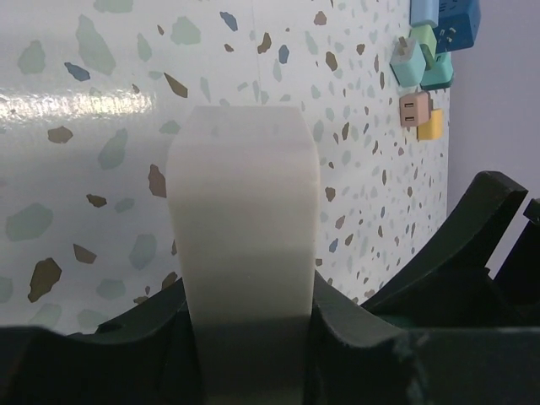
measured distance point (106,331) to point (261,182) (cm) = 4.4
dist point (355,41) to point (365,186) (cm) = 15.9
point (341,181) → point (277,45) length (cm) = 15.3
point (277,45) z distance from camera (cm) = 25.6
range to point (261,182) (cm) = 6.6
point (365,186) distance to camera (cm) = 39.0
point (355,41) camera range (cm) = 34.3
